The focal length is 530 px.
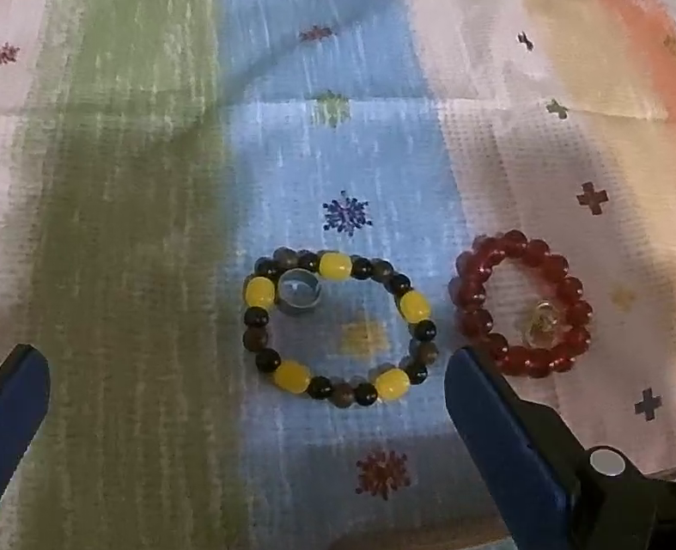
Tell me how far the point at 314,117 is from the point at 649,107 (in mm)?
244

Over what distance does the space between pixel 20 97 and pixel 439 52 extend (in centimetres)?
23.8

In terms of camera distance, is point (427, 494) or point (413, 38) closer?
point (427, 494)

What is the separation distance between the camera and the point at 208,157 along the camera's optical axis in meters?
0.24

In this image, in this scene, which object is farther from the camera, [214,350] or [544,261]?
[544,261]

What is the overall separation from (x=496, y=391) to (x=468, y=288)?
0.14 metres

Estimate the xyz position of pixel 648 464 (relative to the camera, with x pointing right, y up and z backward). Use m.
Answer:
(0.157, -0.097, -0.218)

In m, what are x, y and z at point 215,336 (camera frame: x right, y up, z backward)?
(-0.048, -0.025, -0.206)

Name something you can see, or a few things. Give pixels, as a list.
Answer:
- yellow bracelet (339,325)
- ring (300,290)

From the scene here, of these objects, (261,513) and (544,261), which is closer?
(261,513)

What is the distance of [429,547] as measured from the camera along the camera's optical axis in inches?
5.21

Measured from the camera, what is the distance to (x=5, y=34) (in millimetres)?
241

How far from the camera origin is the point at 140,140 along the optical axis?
9.20 inches

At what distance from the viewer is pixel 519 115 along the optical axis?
280 millimetres

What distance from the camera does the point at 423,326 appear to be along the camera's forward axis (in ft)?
0.73

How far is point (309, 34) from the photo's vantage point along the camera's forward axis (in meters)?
0.28

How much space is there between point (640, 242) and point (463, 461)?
15.9cm

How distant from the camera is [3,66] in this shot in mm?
232
